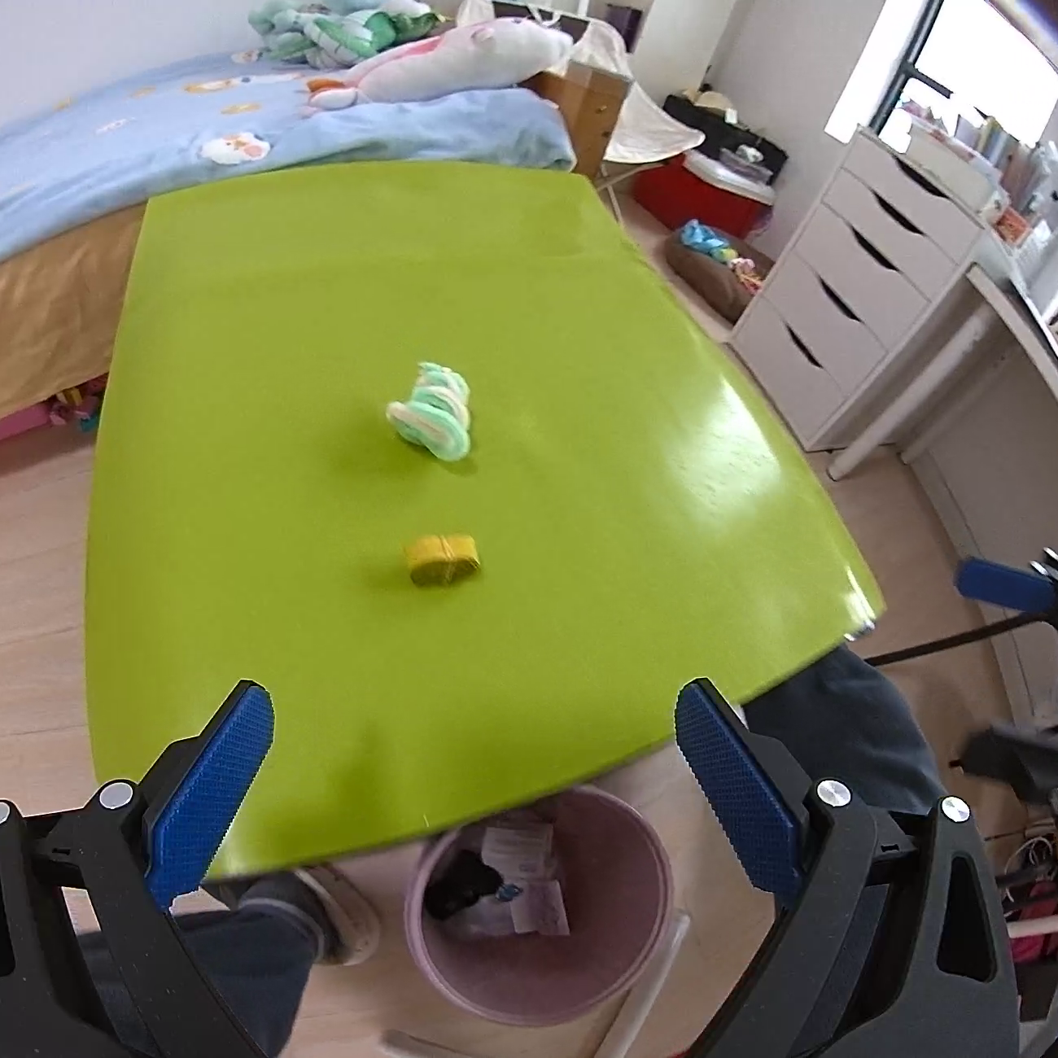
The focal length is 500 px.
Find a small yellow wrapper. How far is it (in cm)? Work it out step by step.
Location: (441, 561)
Endpoints: (406, 563), (479, 557)
Apparent span = sqrt((479 - 406)**2 + (563 - 557)**2) = 73 px
Actual span ~ 2.9 cm
Distance = focal length * actual span / apparent span = 500 * 2.9 / 73 = 19.9 cm
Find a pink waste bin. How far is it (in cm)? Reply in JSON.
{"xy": [541, 900], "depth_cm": 43.5}
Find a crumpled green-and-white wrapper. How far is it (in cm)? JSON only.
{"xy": [431, 410], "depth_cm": 21.6}
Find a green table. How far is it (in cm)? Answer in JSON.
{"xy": [306, 341], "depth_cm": 26.5}
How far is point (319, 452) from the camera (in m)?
0.231
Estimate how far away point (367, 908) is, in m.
0.419
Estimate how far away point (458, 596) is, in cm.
21.0
